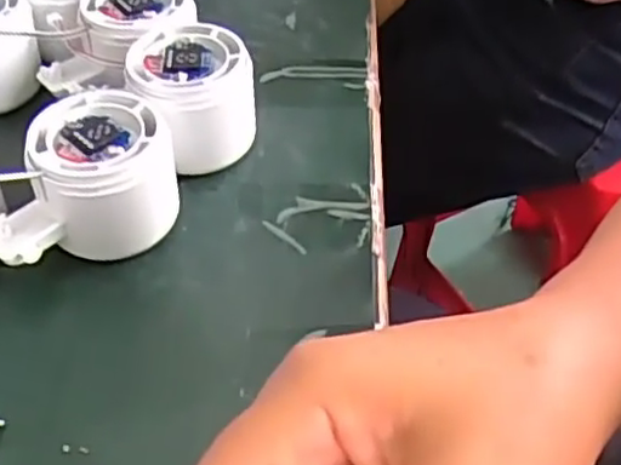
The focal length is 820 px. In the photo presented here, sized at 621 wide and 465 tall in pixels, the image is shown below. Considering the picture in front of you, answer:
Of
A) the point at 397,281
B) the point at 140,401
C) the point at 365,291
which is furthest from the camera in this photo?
the point at 397,281

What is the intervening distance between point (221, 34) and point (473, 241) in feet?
3.717

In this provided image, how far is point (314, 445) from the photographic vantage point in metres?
0.189

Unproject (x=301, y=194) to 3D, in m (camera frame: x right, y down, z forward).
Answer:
(-0.004, -0.018, 0.377)

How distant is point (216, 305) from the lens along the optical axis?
33.8 cm

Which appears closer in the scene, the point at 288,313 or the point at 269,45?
the point at 288,313

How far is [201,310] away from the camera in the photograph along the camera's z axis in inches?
13.24

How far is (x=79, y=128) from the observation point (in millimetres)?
333

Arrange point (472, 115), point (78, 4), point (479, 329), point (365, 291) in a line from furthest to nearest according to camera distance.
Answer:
1. point (472, 115)
2. point (78, 4)
3. point (365, 291)
4. point (479, 329)

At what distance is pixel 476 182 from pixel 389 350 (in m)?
0.661

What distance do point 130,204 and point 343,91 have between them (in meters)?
0.152

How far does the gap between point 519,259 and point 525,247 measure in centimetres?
2.4

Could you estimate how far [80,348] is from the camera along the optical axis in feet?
1.050

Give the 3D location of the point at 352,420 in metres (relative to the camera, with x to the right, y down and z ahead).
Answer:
(0.010, 0.043, 0.190)

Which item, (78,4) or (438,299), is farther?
(438,299)

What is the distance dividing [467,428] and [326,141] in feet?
0.795

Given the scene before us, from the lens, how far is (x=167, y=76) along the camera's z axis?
1.172 ft

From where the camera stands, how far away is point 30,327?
320mm

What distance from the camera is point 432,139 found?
0.802 m

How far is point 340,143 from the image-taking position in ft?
1.321

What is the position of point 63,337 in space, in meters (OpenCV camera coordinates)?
(-0.096, 0.041, 0.320)

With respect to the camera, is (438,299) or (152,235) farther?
(438,299)

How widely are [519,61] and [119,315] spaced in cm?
54.7
